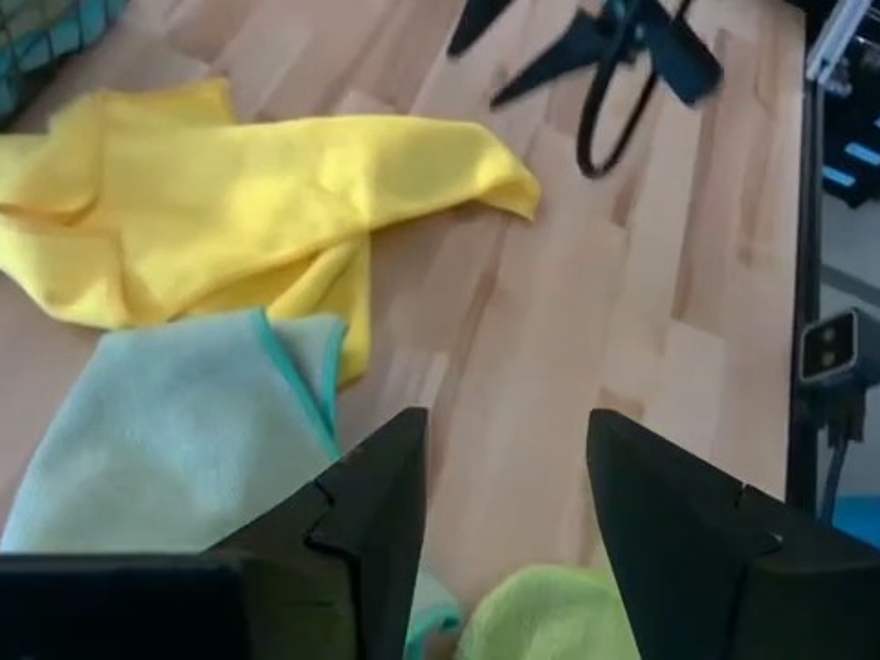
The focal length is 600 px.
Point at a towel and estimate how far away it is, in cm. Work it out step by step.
Pixel: (189, 437)
Edge pixels: (48, 430), (334, 430)
Size in the image = 334 − 48 = 286 px
True size ≈ 12.6 cm
Distance from the camera = focal length × true size ÷ size in the image = 600 × 12.6 ÷ 286 = 26.4 cm
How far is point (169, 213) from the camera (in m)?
0.331
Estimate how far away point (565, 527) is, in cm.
32.7
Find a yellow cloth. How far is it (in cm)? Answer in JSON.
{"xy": [173, 213], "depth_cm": 33.1}
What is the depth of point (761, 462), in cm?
37.3
